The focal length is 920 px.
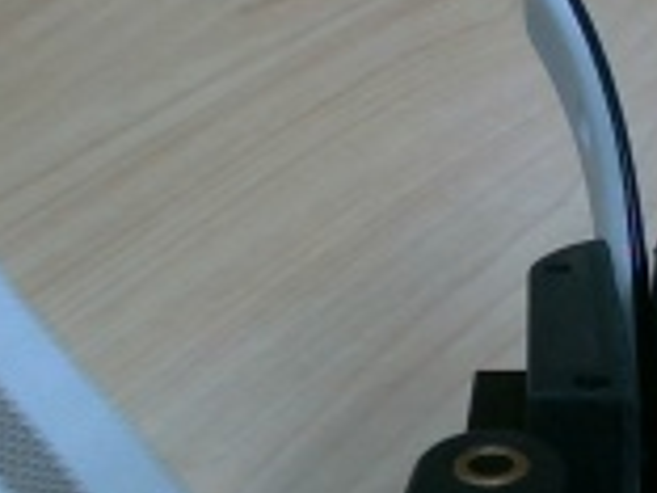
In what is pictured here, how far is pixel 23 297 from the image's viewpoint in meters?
0.227

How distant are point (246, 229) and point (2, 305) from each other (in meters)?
0.056

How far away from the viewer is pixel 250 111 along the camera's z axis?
0.785ft

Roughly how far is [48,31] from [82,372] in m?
0.097

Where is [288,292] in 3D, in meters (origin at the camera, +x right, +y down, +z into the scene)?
(-0.008, 0.011, 0.214)

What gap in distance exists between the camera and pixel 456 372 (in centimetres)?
19.7

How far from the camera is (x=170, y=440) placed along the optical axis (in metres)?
0.204

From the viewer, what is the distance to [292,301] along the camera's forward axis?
0.699ft

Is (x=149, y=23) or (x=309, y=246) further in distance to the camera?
(x=149, y=23)

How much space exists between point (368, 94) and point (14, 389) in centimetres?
10.5

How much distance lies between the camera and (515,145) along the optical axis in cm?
22.0

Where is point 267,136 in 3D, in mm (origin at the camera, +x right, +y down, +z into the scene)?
(-13, -27, 235)

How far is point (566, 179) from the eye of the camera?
0.214m

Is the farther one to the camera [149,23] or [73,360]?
[149,23]

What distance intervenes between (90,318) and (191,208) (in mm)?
33

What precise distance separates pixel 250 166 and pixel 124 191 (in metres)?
0.030

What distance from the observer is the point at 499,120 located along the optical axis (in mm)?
225

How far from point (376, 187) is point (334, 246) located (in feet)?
0.059

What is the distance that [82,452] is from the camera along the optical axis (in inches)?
8.11

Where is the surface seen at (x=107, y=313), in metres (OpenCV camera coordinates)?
(-0.048, 0.015, 0.221)
